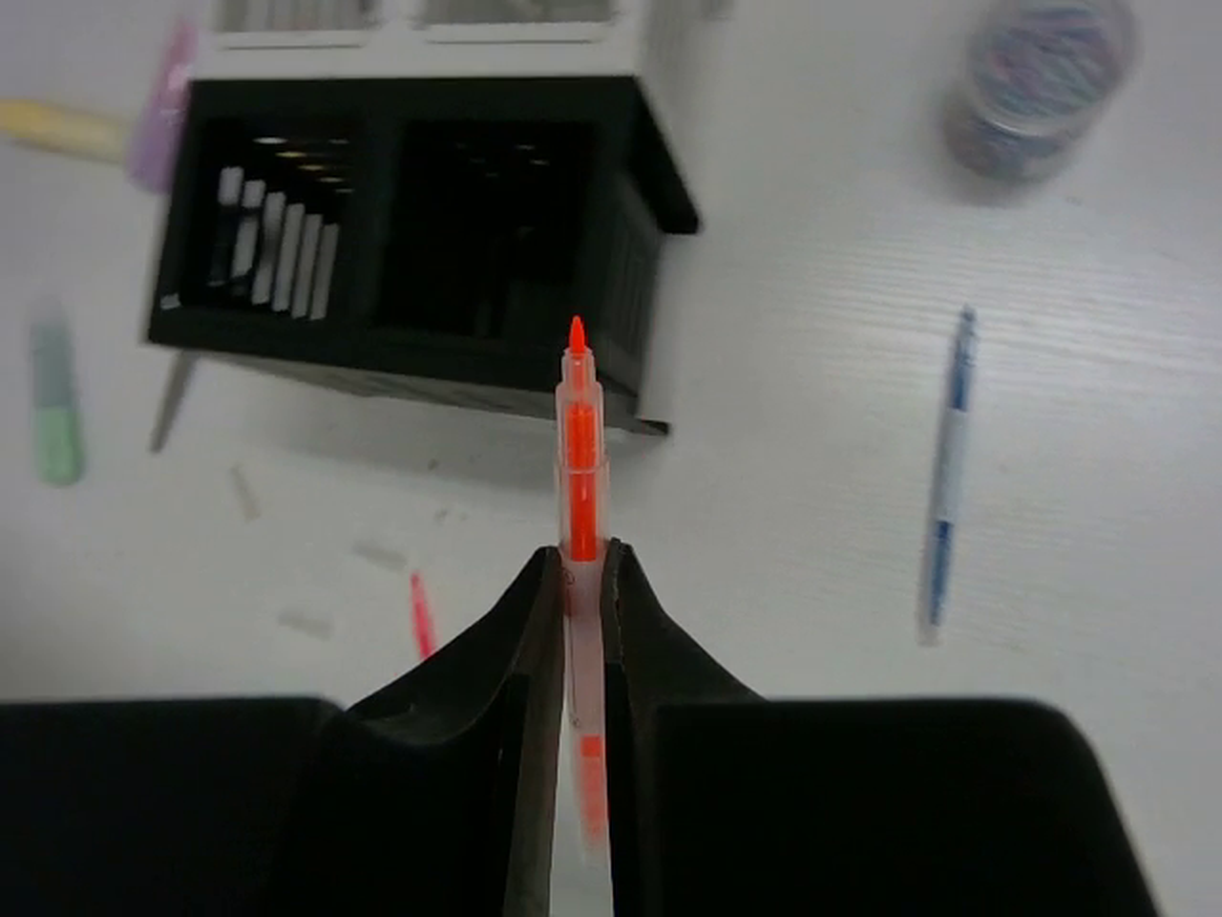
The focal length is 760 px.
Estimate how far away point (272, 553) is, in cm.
42.2
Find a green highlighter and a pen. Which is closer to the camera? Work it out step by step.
Green highlighter: at (58, 421), depth ≈ 45.8 cm
Pen: at (948, 486), depth ≈ 32.8 cm
Depths: 32.8 < 45.8
Closer: pen
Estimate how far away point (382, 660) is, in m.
0.399
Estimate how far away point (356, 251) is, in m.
0.267
